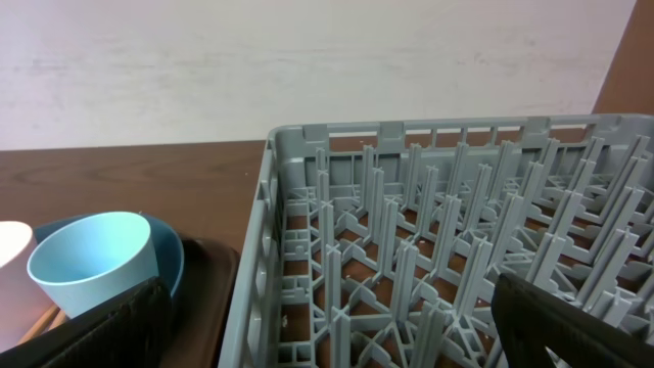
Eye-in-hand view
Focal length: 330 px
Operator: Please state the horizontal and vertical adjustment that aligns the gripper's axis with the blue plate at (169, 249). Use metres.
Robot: Go 0.142 m left and 0.110 m down.
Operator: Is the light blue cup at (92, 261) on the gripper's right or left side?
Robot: I'd say left.
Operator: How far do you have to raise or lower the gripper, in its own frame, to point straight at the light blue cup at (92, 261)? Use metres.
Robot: Move the gripper 0.099 m down.
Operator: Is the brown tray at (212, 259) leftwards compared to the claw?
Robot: yes
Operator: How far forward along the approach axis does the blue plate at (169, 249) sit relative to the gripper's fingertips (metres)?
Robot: Something like 0.176 m.
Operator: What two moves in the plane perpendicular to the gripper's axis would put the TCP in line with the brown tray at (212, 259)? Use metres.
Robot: Move 0.118 m left and 0.145 m down.
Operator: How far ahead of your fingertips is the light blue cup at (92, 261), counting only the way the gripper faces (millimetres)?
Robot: 144 mm.
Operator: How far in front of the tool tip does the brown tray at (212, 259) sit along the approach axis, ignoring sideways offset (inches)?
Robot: Around 8.2 in forward.
